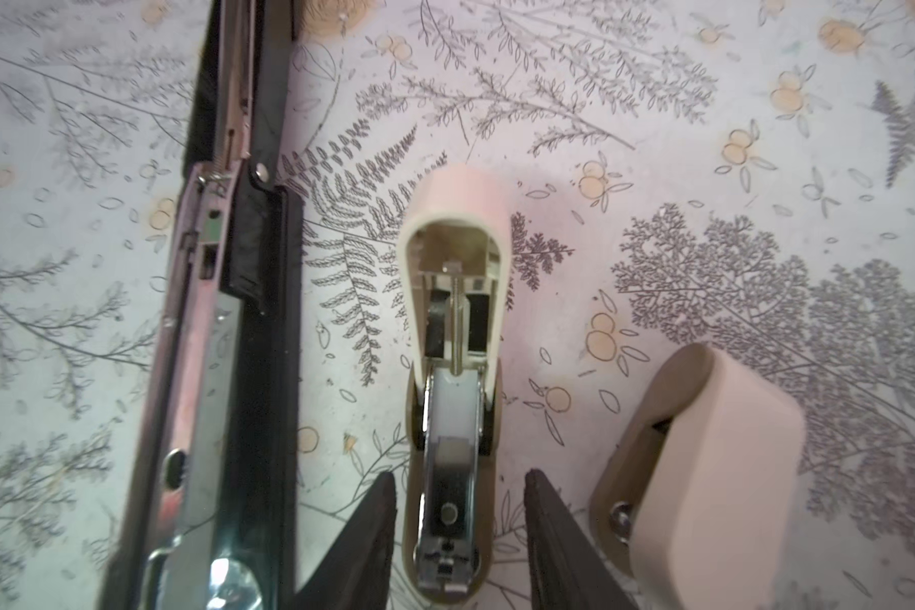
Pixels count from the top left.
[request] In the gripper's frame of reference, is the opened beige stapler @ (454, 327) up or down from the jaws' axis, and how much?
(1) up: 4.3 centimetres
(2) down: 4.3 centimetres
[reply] 1
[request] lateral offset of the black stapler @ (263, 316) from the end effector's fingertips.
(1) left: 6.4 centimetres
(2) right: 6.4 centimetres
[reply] 1
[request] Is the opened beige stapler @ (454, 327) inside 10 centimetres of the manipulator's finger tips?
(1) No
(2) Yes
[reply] 2
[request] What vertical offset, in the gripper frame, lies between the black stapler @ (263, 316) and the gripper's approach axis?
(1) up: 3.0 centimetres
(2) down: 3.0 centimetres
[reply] 1
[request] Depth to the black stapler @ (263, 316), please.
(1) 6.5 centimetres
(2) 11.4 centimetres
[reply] 2
